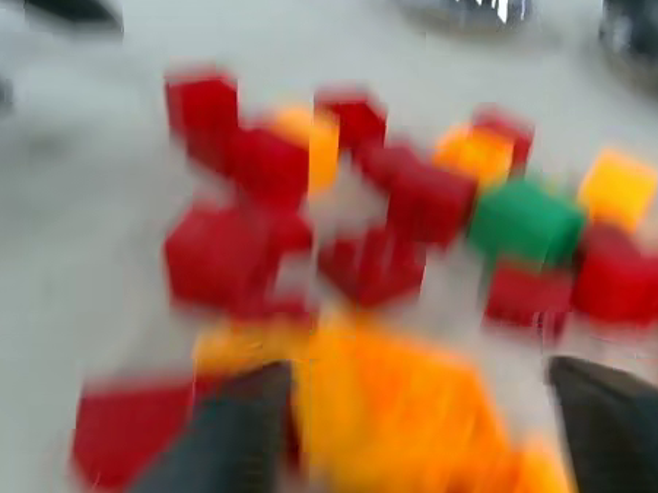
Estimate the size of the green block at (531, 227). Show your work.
Real span ≈ 4.6 cm
Edge pixels: (475, 208), (577, 243)
Span in pixels = sqrt((577 - 475)^2 + (243 - 208)^2) = 108 px
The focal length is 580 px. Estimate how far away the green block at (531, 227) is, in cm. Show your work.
Distance = focal length * real span / span in pixels = 580 * 4.6 / 108 = 24.7 cm
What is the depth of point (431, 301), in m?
0.238
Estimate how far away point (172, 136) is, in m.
0.293
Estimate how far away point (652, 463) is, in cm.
6.8
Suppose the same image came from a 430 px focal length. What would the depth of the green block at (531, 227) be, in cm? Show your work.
Distance = focal length * real span / span in pixels = 430 * 4.6 / 108 = 18.3 cm
